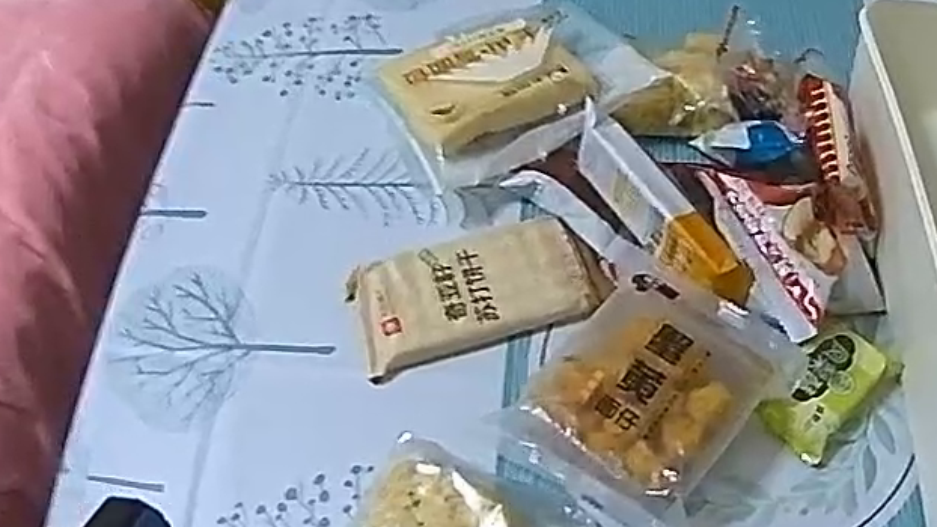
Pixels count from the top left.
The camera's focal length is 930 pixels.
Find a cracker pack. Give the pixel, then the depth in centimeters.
column 476, row 292, 46.3 cm
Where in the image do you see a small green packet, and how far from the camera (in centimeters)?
column 835, row 383, 42.8 cm
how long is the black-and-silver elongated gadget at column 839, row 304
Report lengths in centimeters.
not found
